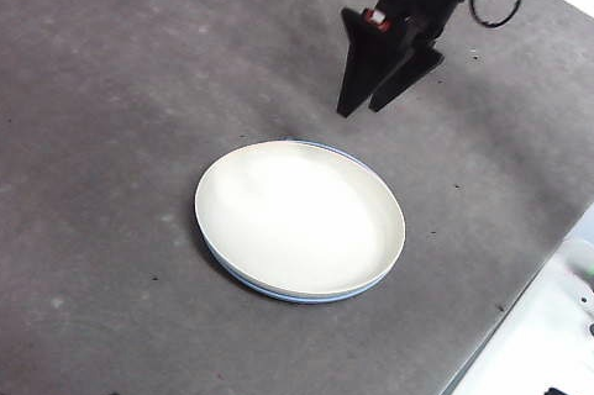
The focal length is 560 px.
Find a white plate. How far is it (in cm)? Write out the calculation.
Position in the image: (299, 216)
Edges: (196, 221), (404, 221)
Span in the image = 404 - 196 = 208 px
Actual span: about 20.2 cm
Depth = focal length * actual span / span in the image = 560 * 20.2 / 208 = 54.4 cm
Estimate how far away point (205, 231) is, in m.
0.506
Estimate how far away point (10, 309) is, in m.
0.457
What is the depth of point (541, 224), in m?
0.638
